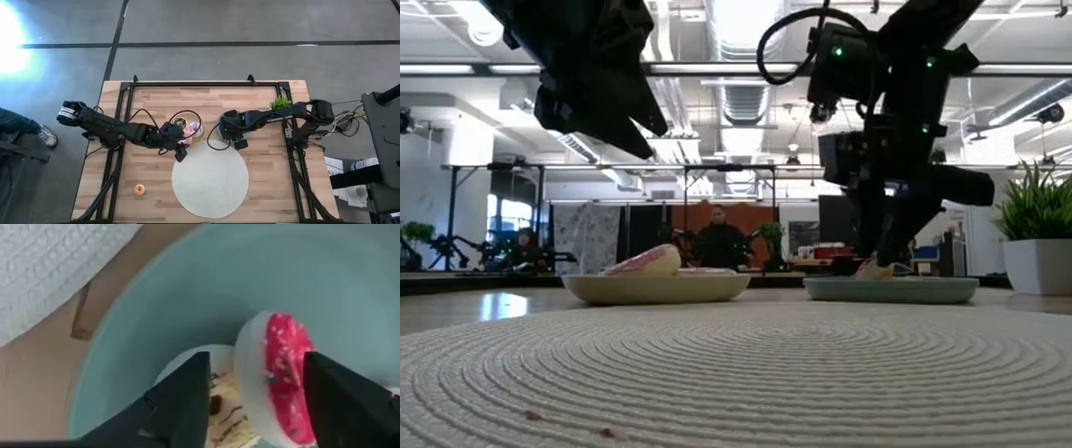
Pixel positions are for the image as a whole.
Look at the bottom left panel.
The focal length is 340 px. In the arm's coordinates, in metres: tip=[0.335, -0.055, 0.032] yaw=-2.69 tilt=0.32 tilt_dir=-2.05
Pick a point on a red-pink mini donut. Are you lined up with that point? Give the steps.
Red-pink mini donut: at (280, 376)
Going straight down, the gripper lands at: (260, 368)
Gap right in the image: about 0.006 m
Gap up in the image: about -0.002 m
Image right, in the arm's axes = (cos(yaw), sin(yaw)) = (cos(-2.69), sin(-2.69)) = (-0.900, -0.436)
Image up, in the arm's axes = (-sin(yaw), cos(yaw)) = (0.436, -0.900)
Move = gap right * image right + gap up * image up = 0.006 * (-0.900, -0.436) + (-0.002) * (0.436, -0.900) = (-0.006, -0.001) m
New position = tip + move = (0.335, -0.055) + (-0.006, -0.001) = (0.329, -0.056) m
Distance to move = sqrt((-0.006)^2 + (-0.001)^2) = 0.006 m
Lined up (within 0.02 m)? 0.006 < 0.02, so yes
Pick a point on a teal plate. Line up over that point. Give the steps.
Teal plate: at (360, 272)
Going straight down, the gripper lands at: (260, 368)
Gap right in the image: about 0.056 m
Gap up in the image: about 0.030 m
Image right, in the arm's axes = (cos(yaw), sin(yaw)) = (cos(-2.69), sin(-2.69)) = (-0.900, -0.436)
Image up, in the arm's axes = (-sin(yaw), cos(yaw)) = (0.436, -0.900)
Move = gap right * image right + gap up * image up = 0.056 * (-0.900, -0.436) + 0.030 * (0.436, -0.900) = (-0.037, -0.051) m
New position = tip + move = (0.335, -0.055) + (-0.037, -0.051) = (0.298, -0.106) m
Distance to move = sqrt((-0.037)^2 + (-0.051)^2) = 0.063 m
Already lined up (within 0.02 m)? 0.063 >= 0.02, so no
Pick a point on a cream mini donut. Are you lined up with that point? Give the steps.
Cream mini donut: at (222, 409)
Going straight down, the gripper lands at: (260, 368)
Gap right in the image: about -0.009 m
Gap up in the image: about -0.019 m
Image right, in the arm's axes = (cos(yaw), sin(yaw)) = (cos(-2.69), sin(-2.69)) = (-0.900, -0.436)
Image up, in the arm's axes = (-sin(yaw), cos(yaw)) = (0.436, -0.900)
Move = gap right * image right + gap up * image up = -0.009 * (-0.900, -0.436) + (-0.019) * (0.436, -0.900) = (0.000, 0.021) m
New position = tip + move = (0.335, -0.055) + (0.000, 0.021) = (0.335, -0.034) m
Distance to move = sqrt(0.000^2 + 0.021^2) = 0.021 m
Lined up (within 0.02 m)? 0.021 >= 0.02, so no
